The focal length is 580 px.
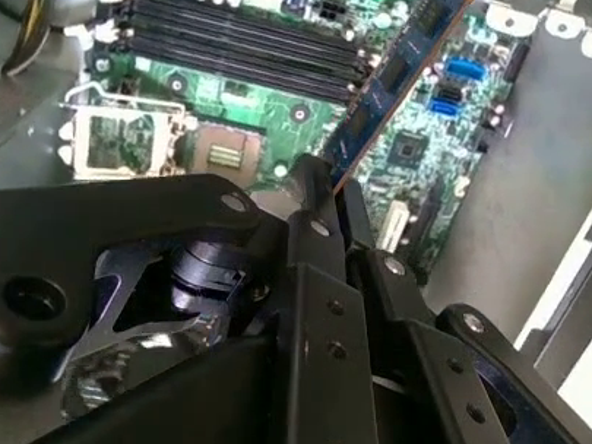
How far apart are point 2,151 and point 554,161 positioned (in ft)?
0.865

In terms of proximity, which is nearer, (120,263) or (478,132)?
(120,263)

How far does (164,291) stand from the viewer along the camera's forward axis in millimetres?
107

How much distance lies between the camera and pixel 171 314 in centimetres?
10.6

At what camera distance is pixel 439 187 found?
1.233ft

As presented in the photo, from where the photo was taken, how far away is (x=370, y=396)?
0.251ft

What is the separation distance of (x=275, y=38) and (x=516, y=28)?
0.161m

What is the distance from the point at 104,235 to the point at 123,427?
0.101 feet

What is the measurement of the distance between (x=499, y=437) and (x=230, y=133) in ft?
0.968

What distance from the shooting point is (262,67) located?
1.085 ft

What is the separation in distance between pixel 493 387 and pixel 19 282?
0.081 meters

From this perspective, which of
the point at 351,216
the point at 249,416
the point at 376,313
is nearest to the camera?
the point at 249,416

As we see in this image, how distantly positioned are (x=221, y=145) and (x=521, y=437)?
286 mm

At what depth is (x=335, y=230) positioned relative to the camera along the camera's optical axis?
0.126 meters

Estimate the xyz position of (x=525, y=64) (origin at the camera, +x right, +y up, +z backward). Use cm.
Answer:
(13.6, 9.3, -33.9)

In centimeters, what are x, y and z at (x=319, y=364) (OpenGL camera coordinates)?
(0.3, -1.9, -7.7)

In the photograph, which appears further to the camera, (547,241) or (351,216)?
(547,241)

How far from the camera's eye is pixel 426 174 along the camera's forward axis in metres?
0.374

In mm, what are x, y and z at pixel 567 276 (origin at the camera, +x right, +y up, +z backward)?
(109, -22, -231)

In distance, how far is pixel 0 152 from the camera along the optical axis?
252mm

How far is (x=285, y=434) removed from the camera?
0.065 metres

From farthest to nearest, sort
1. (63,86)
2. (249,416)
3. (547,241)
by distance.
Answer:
(63,86), (547,241), (249,416)

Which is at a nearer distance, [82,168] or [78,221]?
[78,221]
